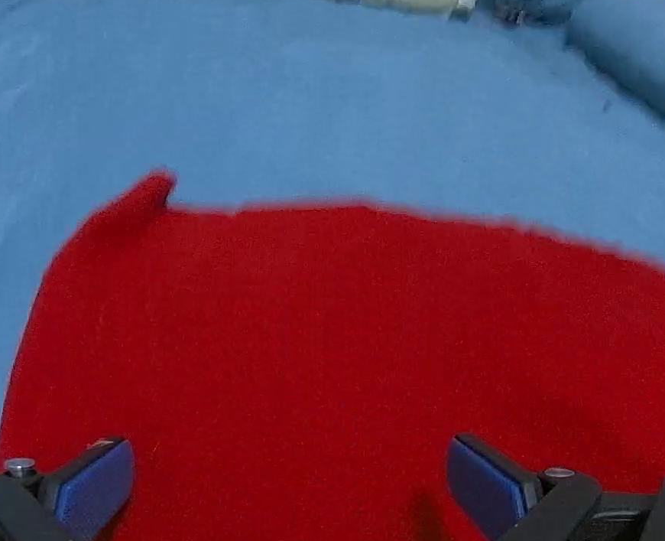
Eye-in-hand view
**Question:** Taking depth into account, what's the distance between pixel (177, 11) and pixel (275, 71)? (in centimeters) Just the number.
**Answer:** 24.2

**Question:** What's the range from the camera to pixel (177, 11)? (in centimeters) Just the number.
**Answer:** 64.3

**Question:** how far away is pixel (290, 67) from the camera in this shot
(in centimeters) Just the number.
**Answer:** 52.5

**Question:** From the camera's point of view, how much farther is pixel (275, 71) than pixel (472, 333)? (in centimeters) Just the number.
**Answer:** 27.0

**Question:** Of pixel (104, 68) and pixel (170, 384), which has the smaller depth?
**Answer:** pixel (170, 384)

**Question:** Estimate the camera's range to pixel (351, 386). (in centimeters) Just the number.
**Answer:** 19.8

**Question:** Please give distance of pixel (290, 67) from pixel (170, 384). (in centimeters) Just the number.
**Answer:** 41.7

